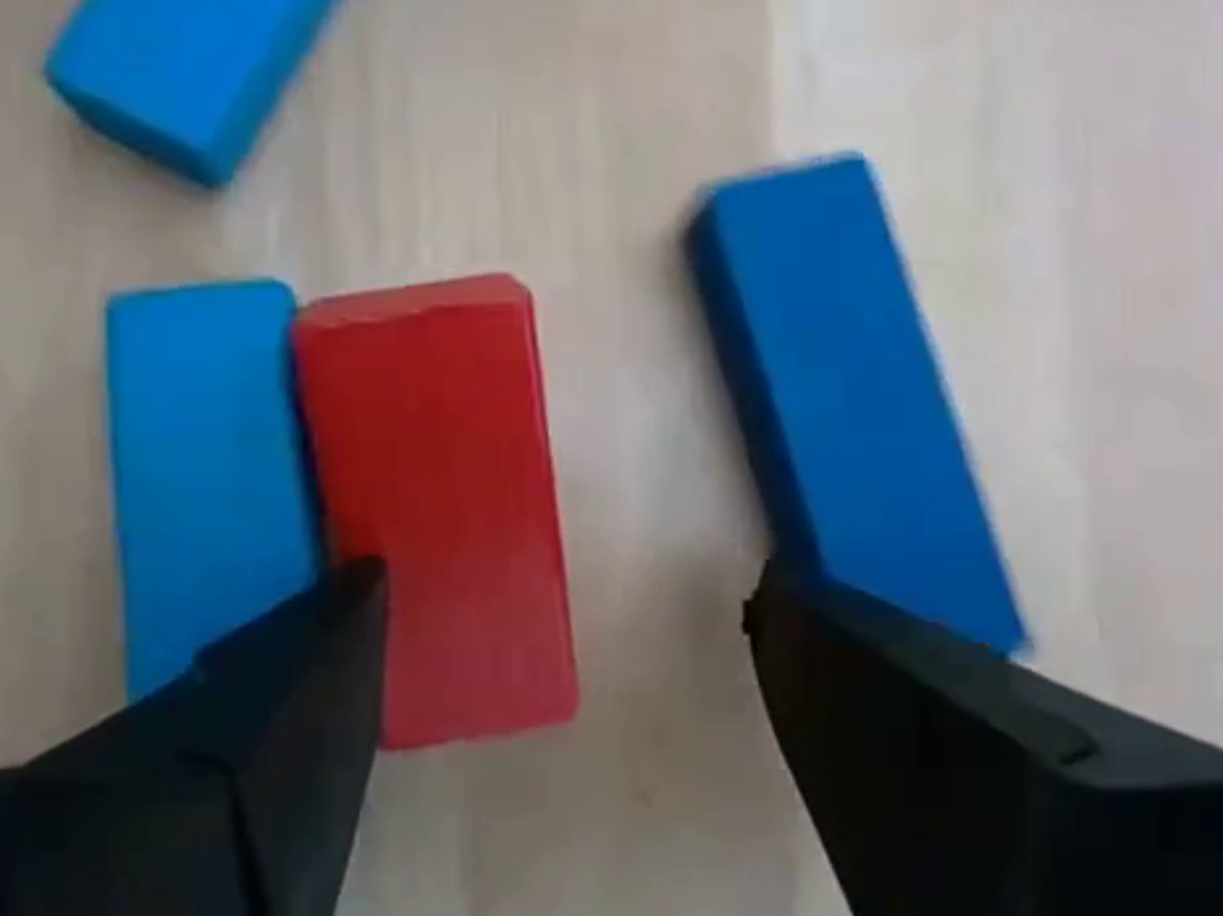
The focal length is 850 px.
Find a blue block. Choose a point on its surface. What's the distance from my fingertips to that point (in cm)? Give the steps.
Where the fingertips would meet: pixel (569, 594), depth ~ 10.9 cm
Blue block: pixel (206, 471), depth ~ 10.2 cm
Forward = object depth - fingertip depth = 10.2 - 10.9 = -0.7 cm
Right of the fingertips ~ -4.4 cm
Down from the fingertips ~ -1.6 cm
Straight-line distance = sqrt(forward**2 + right**2 + down**2) = sqrt((-0.7)**2 + (-4.4)**2 + (-1.6)**2) = 4.7 cm
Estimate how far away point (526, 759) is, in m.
0.12
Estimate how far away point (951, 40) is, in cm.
13.0
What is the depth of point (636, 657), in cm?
11.8
